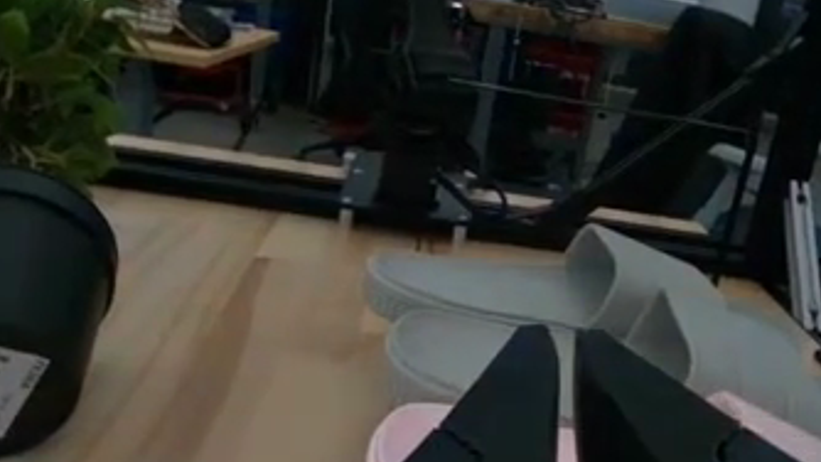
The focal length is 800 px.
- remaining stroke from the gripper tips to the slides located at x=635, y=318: 0.294 meters.
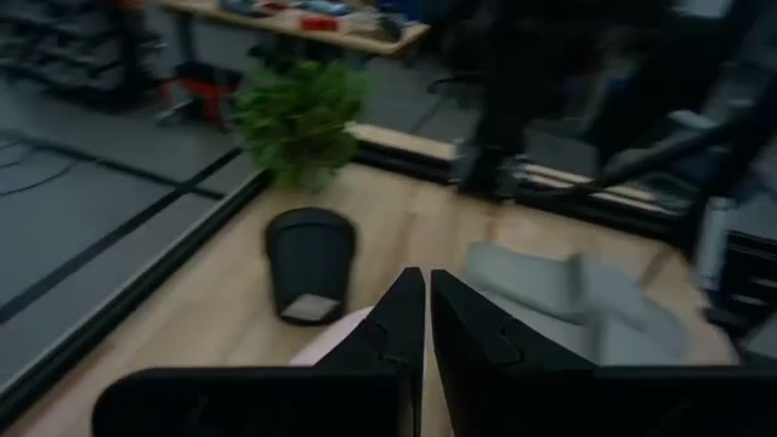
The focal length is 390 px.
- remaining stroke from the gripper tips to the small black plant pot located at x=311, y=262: 0.284 meters.
